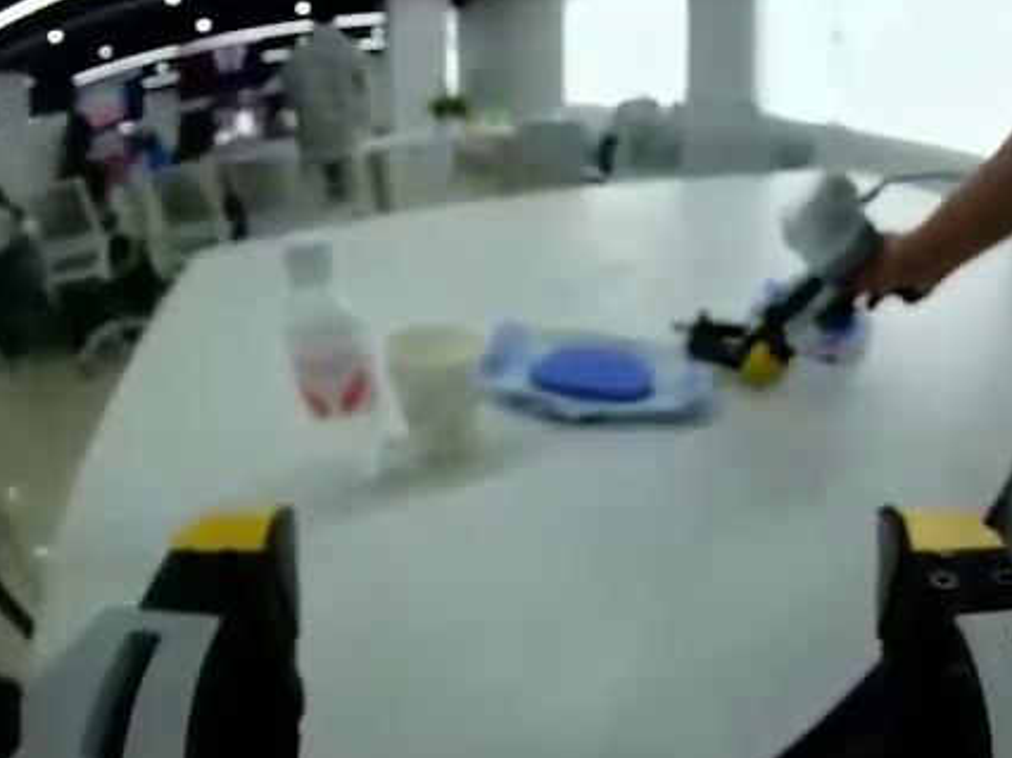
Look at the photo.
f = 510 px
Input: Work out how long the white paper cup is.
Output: About 9.6 cm, I think.
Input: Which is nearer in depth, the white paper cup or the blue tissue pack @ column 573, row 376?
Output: That's the white paper cup.
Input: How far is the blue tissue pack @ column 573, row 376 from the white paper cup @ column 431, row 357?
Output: Looks like 14.4 cm.
